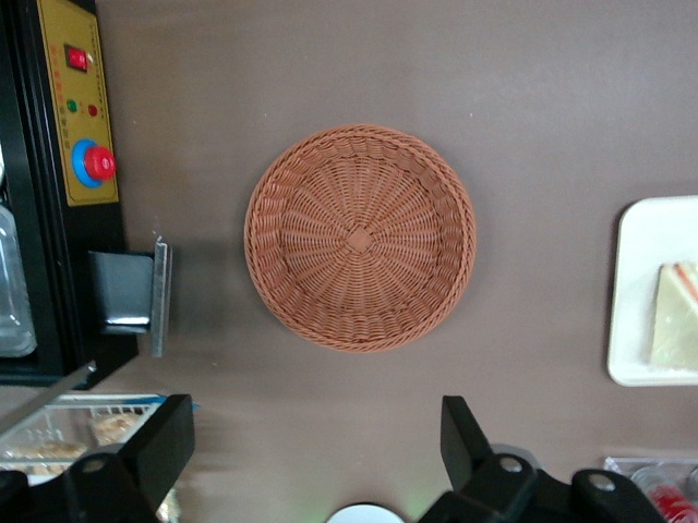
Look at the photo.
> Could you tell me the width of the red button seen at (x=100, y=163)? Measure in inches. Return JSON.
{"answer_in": 1.4}
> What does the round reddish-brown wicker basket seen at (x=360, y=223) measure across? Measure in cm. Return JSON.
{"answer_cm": 29.0}
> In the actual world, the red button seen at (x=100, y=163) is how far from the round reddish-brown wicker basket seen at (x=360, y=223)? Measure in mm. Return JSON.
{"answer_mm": 332}
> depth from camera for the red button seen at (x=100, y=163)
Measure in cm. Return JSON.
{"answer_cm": 51.7}
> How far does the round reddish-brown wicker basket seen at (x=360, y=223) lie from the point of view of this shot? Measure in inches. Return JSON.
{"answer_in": 22.4}
